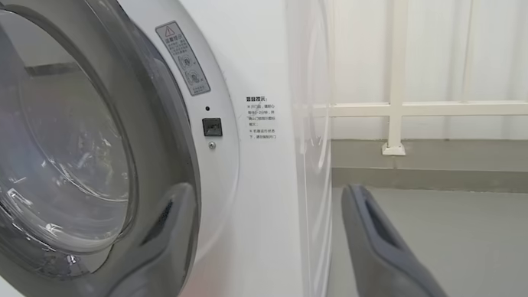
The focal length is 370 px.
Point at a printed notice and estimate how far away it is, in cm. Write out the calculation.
Pixel: (261, 110)
Endpoints: (260, 95), (263, 138)
Size in pixels = √((263 - 260)² + (138 - 95)²) = 43 px
Actual size ≈ 4.6 cm
Depth = focal length · actual size / size in pixels = 370 · 4.6 / 43 = 39.6 cm
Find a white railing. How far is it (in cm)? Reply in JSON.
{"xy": [397, 109], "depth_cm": 126.6}
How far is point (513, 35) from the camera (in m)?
1.166
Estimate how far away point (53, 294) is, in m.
0.535
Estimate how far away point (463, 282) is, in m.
0.822
